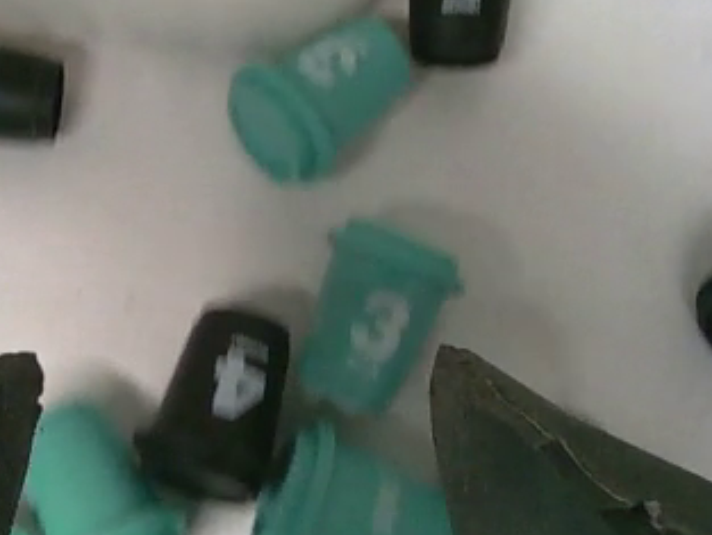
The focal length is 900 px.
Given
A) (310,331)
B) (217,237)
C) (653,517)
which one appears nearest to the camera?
(653,517)

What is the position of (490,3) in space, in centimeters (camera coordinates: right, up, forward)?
(3.5, 7.0, 24.4)

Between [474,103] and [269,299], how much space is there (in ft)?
0.266

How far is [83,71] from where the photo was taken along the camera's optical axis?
0.840 ft

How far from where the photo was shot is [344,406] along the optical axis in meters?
0.236

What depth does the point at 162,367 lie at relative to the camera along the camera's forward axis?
0.237 metres

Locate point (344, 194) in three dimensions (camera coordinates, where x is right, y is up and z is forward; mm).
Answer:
(-4, 20, 252)

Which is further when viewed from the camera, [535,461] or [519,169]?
[519,169]

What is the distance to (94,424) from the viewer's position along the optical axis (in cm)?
21.1

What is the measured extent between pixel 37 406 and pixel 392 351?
9.0cm

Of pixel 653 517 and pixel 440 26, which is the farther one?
pixel 440 26

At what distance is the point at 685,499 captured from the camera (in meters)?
0.089

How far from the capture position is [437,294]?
0.220 metres

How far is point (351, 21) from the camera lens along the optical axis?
0.243 metres

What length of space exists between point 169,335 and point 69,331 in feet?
0.091

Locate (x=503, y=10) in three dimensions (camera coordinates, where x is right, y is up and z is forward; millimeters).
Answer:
(39, 70, 250)

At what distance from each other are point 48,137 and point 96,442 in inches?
3.43

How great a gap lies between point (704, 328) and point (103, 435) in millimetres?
152

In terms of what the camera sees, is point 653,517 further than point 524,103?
No

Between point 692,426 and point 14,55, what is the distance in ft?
0.665

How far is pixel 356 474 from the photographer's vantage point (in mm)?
204

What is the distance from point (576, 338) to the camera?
246mm

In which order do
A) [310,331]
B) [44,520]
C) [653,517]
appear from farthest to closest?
[310,331], [44,520], [653,517]
